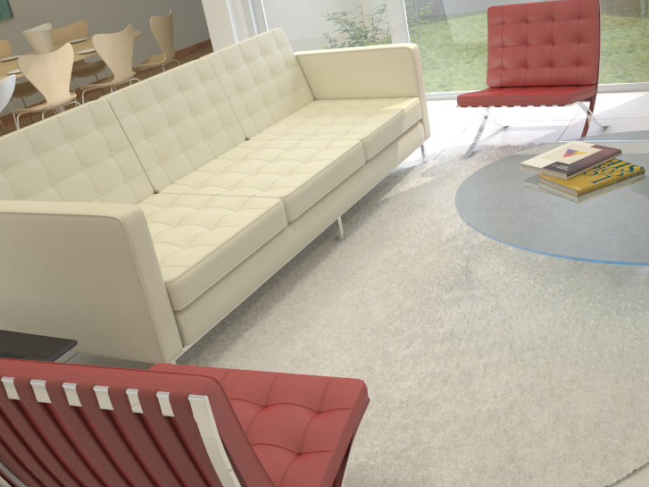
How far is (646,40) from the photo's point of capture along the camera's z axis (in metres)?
5.31

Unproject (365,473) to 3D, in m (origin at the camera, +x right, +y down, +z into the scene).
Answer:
(0.12, 0.68, 2.36)

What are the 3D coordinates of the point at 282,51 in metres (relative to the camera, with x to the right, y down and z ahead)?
(-0.26, -1.18, 4.84)

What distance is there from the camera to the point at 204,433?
1.46m

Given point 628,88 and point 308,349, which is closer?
point 308,349

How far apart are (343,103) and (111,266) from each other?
7.86ft

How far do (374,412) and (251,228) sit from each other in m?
0.98

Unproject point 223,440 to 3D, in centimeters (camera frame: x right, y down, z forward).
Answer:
(-19, 36, 149)

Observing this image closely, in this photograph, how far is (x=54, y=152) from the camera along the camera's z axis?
3.40m

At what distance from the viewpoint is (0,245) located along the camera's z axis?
3025 millimetres

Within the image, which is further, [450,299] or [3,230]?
[450,299]

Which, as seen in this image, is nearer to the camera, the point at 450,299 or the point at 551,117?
the point at 450,299

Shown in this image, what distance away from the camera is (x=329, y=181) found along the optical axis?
12.3 feet

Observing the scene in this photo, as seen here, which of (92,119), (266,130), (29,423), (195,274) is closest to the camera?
(29,423)

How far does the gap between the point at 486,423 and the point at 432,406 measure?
200 mm

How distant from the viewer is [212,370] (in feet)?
7.54

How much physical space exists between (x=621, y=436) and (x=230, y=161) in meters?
2.47

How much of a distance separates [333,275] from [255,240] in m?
0.52

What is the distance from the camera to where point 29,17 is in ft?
28.5

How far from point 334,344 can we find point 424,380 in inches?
18.5

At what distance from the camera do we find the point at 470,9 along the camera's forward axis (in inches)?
229

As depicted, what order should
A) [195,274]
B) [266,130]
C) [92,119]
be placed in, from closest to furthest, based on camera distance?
[195,274] < [92,119] < [266,130]

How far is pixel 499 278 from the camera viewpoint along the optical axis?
330 cm
